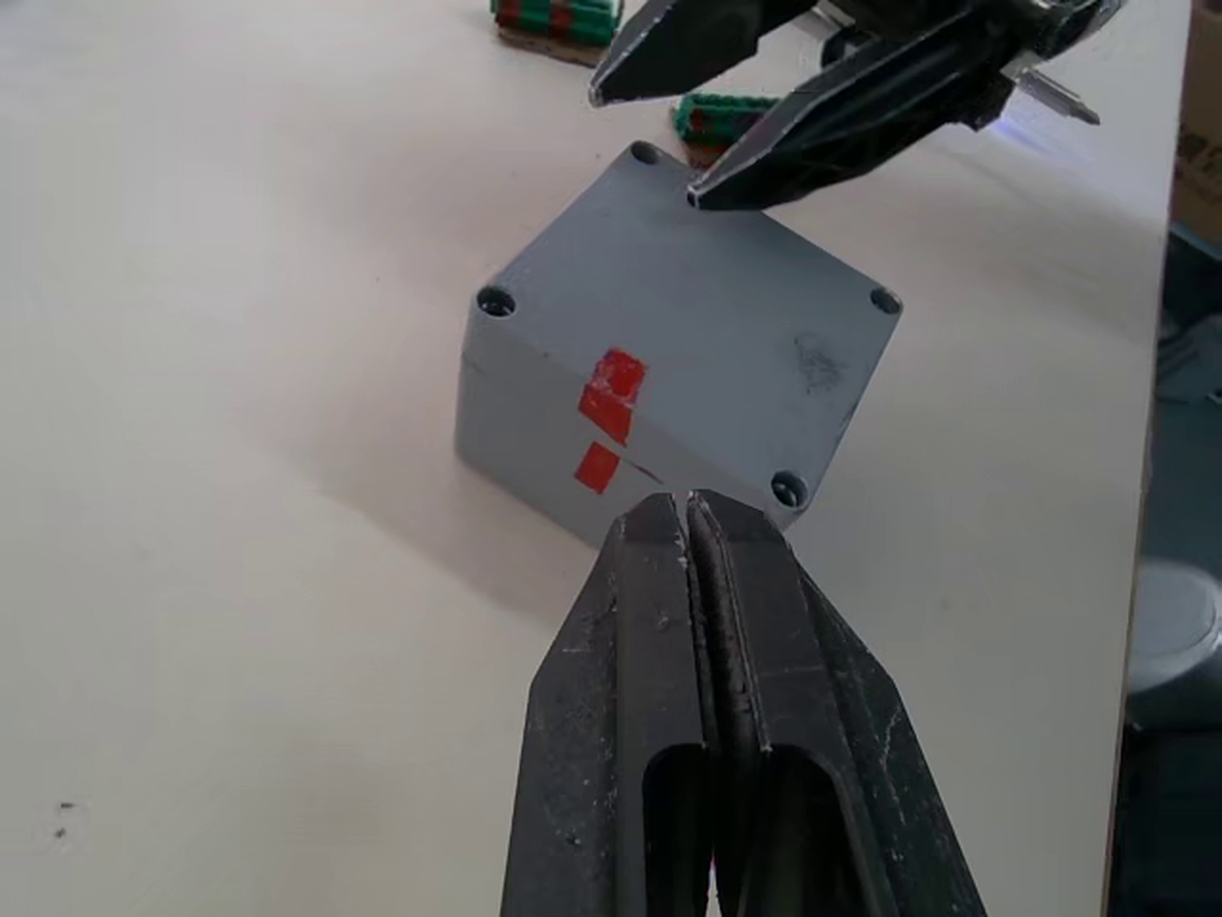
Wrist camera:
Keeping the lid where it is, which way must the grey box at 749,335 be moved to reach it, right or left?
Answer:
right
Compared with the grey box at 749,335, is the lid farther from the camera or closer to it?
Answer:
farther
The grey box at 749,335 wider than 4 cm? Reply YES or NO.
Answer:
YES
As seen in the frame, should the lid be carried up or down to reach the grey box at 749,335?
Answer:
up
